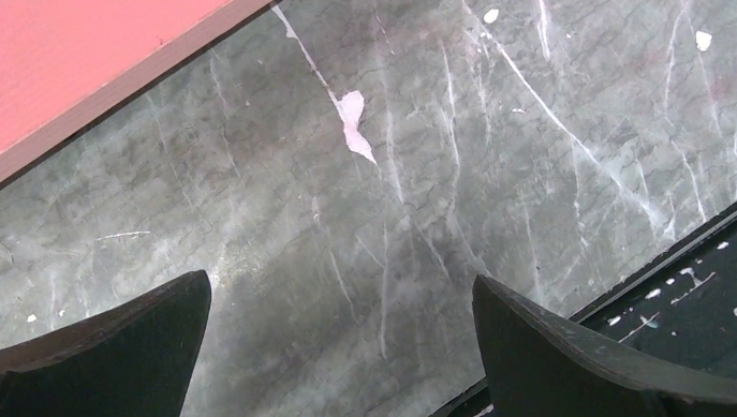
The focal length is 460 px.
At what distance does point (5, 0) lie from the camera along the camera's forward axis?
0.164 metres

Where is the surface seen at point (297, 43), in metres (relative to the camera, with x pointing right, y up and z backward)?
(-0.031, 0.072, -0.206)

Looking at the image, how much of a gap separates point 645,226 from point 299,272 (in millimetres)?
157

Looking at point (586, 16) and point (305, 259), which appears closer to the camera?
point (305, 259)

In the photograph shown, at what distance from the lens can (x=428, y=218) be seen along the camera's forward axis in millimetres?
200

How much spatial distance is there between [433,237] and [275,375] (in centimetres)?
8.7

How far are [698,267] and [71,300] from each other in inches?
10.63

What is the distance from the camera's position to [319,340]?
0.187 meters

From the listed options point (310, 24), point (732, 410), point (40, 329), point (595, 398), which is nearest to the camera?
point (732, 410)

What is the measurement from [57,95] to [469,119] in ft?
0.532

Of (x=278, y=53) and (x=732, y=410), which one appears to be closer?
(x=732, y=410)

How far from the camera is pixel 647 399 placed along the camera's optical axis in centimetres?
6.0

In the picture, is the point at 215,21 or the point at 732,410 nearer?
the point at 732,410

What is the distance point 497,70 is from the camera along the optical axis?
0.705 ft

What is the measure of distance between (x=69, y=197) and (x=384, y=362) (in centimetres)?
14.5

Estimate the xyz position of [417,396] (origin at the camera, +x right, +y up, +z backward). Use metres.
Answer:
(0.020, -0.078, -0.188)

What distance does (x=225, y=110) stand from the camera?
7.75 inches

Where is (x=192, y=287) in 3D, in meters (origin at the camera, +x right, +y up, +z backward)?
(-0.051, -0.023, -0.132)

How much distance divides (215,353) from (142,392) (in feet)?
0.271

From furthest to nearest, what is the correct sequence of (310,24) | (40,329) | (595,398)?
(310,24) > (40,329) > (595,398)

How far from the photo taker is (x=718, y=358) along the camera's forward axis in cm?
20.5

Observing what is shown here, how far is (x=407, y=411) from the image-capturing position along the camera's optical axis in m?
0.187

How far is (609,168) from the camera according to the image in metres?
0.214
